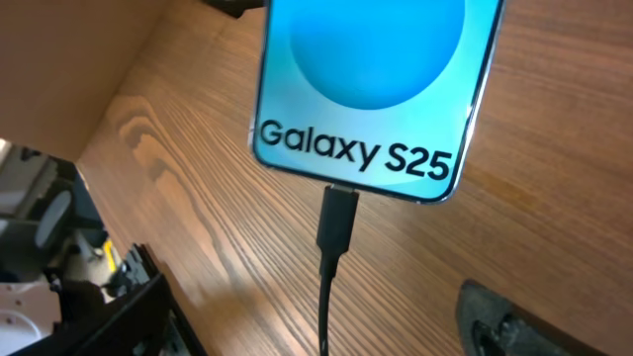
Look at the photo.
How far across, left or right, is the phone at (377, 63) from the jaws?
1.9 cm right
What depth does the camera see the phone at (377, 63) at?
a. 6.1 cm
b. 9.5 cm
b. 9.5 cm
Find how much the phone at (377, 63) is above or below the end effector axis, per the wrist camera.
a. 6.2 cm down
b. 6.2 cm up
b. 6.2 cm up
